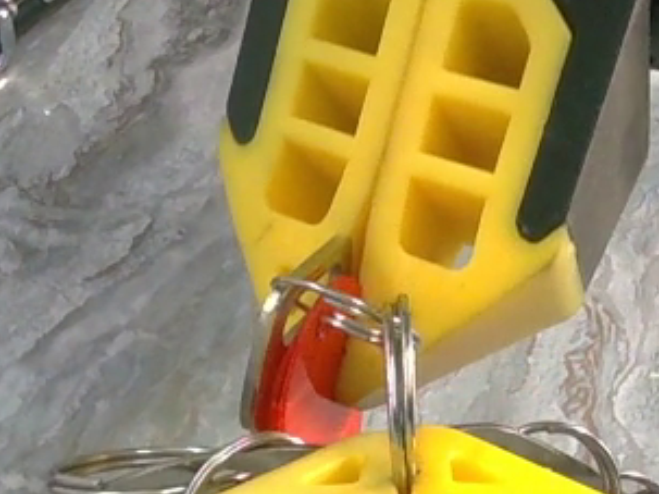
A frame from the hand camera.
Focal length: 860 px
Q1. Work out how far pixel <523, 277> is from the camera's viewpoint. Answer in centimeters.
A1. The camera is 10.2 cm from pixel <523, 277>.

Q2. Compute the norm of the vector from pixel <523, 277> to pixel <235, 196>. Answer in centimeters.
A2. Around 4.1 cm.

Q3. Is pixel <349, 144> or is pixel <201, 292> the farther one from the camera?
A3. That's pixel <201, 292>.

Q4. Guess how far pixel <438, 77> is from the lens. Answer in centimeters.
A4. That's 10.6 cm.

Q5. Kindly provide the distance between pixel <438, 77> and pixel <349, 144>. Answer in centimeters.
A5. approx 1.5 cm

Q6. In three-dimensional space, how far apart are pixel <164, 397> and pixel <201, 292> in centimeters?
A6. Somewhere around 4.8 cm.

